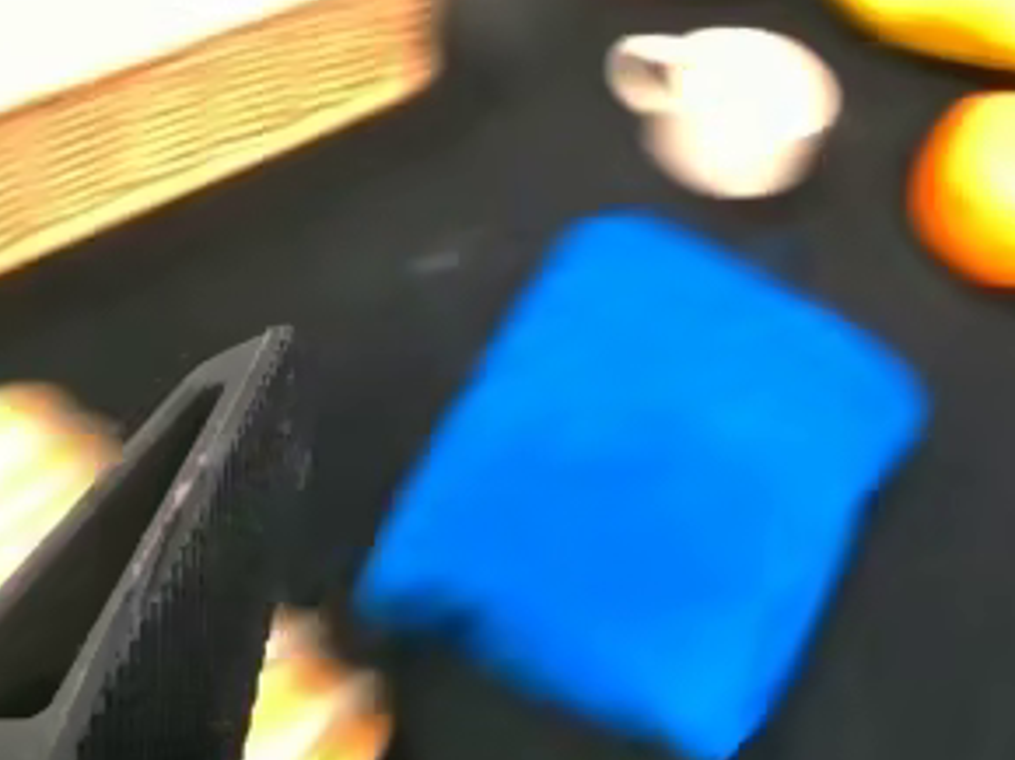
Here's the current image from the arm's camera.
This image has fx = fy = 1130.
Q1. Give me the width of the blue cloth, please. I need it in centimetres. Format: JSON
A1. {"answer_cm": 11.8}

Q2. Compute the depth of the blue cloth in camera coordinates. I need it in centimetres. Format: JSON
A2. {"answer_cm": 32.5}

